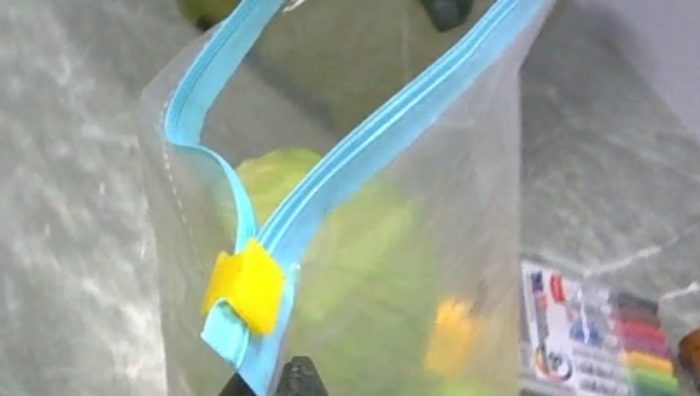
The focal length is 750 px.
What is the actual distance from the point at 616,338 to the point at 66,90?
1.258 feet

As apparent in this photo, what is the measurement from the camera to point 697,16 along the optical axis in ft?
2.48

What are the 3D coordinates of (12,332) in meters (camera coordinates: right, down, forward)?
(-0.161, 0.064, 0.343)

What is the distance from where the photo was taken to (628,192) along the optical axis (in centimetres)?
63.8

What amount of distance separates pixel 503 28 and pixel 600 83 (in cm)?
60.5

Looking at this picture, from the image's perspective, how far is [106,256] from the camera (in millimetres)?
394

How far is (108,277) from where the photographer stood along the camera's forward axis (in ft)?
1.26

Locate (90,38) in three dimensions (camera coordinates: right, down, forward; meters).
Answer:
(-0.176, -0.106, 0.509)

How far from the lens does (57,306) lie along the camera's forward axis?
1.187 ft

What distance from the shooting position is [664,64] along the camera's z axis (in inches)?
30.95

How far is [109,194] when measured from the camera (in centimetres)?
42.4

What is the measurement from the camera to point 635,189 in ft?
2.13

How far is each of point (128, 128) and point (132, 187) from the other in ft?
0.16

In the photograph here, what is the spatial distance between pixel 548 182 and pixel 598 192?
4.9 cm

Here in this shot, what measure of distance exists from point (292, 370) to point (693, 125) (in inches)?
28.50

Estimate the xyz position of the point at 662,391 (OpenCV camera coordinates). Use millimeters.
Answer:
(196, 122, 470)

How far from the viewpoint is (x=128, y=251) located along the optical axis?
1.315 ft
